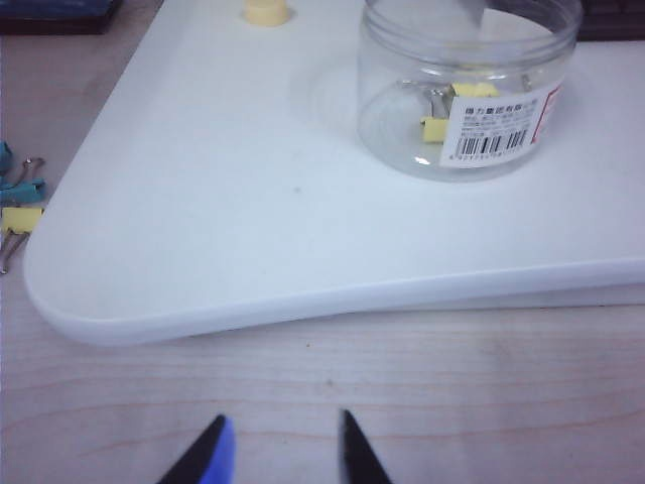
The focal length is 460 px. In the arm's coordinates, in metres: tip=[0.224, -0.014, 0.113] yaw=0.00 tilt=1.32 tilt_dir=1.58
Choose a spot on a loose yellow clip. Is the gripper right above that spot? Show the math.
Loose yellow clip: pixel (18, 222)
Where the gripper would land: below the picture
Offset right in the picture: about -0.186 m
Offset up in the picture: about 0.168 m
Picture right, in the arm's axes = (cos(yaw), sin(yaw)) = (cos(0.00), sin(0.00)) = (1.000, 0.000)
Picture up, in the arm's axes = (-sin(yaw), cos(yaw)) = (0.000, 1.000)
Move = offset right * picture right + offset up * picture up = -0.186 * (1.000, 0.000) + 0.168 * (0.000, 1.000) = (-0.186, 0.168) m
Goal = tip + move = (0.224, -0.014) + (-0.186, 0.168) = (0.038, 0.154) m
Length of the move = sqrt((-0.186)^2 + 0.168^2) = 0.251 m
Lined up (within 0.02 m)? 0.251 >= 0.02, so no
